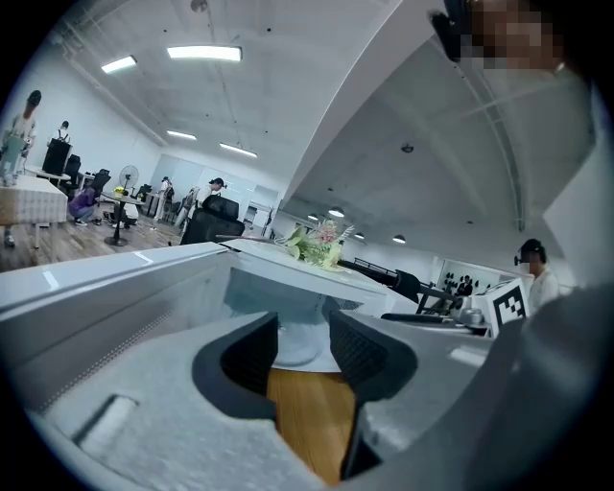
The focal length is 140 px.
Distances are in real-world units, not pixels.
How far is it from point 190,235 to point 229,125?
370.7 centimetres

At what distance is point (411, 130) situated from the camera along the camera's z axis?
5.540ft

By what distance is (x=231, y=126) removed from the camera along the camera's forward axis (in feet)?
9.771

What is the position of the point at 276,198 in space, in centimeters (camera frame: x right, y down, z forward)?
(-107.7, -164.1, 510.8)

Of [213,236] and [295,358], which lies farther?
[213,236]

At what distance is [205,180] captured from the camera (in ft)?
13.337

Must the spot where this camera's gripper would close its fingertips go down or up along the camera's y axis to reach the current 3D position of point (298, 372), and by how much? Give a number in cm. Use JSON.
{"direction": "down", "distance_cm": 26.2}

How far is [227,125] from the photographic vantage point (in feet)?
9.678

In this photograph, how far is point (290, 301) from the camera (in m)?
0.525

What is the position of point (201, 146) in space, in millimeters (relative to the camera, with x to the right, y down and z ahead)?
(-3563, -3310, 3771)

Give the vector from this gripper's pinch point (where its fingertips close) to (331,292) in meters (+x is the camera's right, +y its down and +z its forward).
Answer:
(0.040, 0.043, 0.156)

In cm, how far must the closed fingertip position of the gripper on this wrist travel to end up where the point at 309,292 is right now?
43.7

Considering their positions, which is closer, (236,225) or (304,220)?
(236,225)

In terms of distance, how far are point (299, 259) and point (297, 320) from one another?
0.828 feet

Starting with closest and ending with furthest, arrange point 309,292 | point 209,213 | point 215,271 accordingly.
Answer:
point 215,271 → point 309,292 → point 209,213

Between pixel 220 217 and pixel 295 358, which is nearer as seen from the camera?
pixel 295 358

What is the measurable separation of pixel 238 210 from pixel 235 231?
0.671 feet

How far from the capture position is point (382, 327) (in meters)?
0.060

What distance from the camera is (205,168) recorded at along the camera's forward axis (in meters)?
4.006

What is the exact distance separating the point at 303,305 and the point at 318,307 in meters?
0.064

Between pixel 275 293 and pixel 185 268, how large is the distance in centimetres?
43.6

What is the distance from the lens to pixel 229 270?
231 mm

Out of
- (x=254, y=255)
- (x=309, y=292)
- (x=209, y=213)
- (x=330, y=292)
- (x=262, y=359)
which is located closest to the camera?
(x=262, y=359)

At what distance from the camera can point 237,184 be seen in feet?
14.672

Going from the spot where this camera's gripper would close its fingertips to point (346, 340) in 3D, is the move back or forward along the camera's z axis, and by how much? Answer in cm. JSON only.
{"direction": "back", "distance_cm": 3.7}

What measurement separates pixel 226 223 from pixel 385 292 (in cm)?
130.1

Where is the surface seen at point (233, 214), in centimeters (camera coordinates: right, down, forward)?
(-66.7, -26.3, 123.8)
